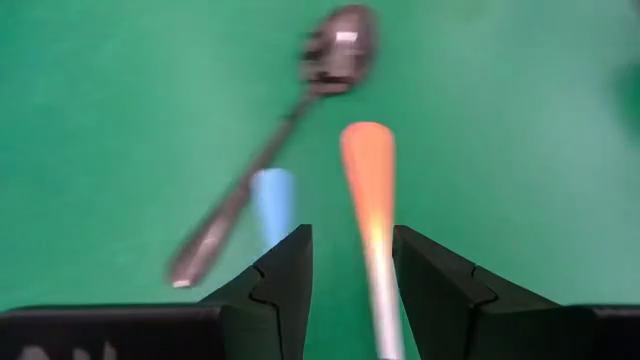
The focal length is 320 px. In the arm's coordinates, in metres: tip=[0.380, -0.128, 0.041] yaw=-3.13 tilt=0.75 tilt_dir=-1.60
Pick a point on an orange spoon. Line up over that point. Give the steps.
Orange spoon: pixel (367, 145)
Going straight down, the gripper lands at: (342, 260)
Gap right in the picture ≈ 0.014 m
Gap up in the picture ≈ 0.059 m
Picture right, in the arm's axes = (cos(yaw), sin(yaw)) = (cos(-3.13), sin(-3.13)) = (-1.000, -0.012)
Picture up, in the arm's axes = (-sin(yaw), cos(yaw)) = (0.012, -1.000)
Move = gap right * picture right + gap up * picture up = 0.014 * (-1.000, -0.012) + 0.059 * (0.012, -1.000) = (-0.013, -0.059) m
New position = tip + move = (0.380, -0.128) + (-0.013, -0.059) = (0.367, -0.187) m
Distance to move = sqrt((-0.013)^2 + (-0.059)^2) = 0.060 m
Lined up before moving (within 0.02 m)? 0.060 >= 0.02, so no
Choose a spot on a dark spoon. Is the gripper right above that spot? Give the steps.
Dark spoon: pixel (338, 50)
Going straight down, the gripper lands at: (342, 260)
Gap right in the picture ≈ -0.002 m
Gap up in the picture ≈ 0.105 m
Picture right, in the arm's axes = (cos(yaw), sin(yaw)) = (cos(-3.13), sin(-3.13)) = (-1.000, -0.012)
Picture up, in the arm's axes = (-sin(yaw), cos(yaw)) = (0.012, -1.000)
Move = gap right * picture right + gap up * picture up = -0.002 * (-1.000, -0.012) + 0.105 * (0.012, -1.000) = (0.003, -0.105) m
New position = tip + move = (0.380, -0.128) + (0.003, -0.105) = (0.383, -0.233) m
Distance to move = sqrt(0.003^2 + (-0.105)^2) = 0.105 m
Lined up (within 0.02 m)? 0.105 >= 0.02, so no
